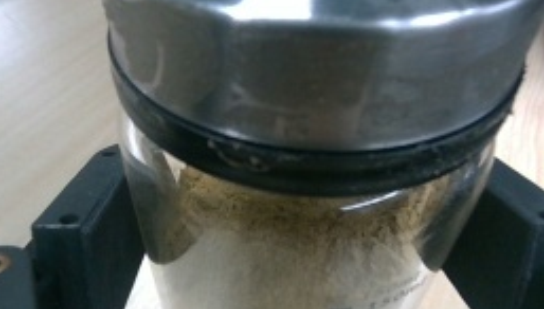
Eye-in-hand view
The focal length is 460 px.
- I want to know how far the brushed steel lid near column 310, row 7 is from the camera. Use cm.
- Roughly 4.5 cm.
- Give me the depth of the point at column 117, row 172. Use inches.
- The camera is 3.3 in from the point at column 117, row 172.
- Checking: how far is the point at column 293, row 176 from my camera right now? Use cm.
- It's 5.5 cm away.
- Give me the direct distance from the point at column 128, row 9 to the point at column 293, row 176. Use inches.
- 1.1 in or so.
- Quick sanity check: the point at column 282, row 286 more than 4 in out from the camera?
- no
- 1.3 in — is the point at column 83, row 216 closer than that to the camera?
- no
